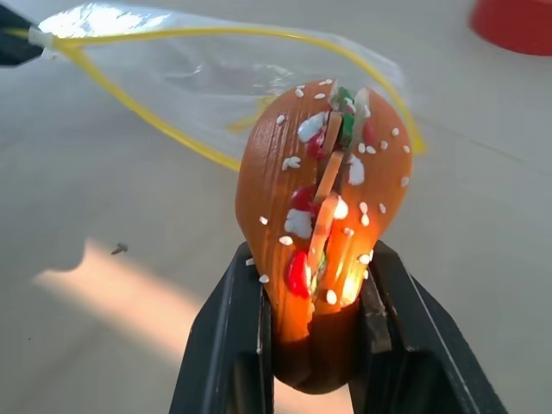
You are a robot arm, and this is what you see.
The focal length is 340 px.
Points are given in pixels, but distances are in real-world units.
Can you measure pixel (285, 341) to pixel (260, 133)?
Roughly 4.4 cm.
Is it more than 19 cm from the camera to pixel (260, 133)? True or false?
False
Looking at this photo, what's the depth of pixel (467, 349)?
Roughly 5.9 cm.
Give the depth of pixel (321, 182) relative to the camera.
Roughly 6.5 cm from the viewpoint.
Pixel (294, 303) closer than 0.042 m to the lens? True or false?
False
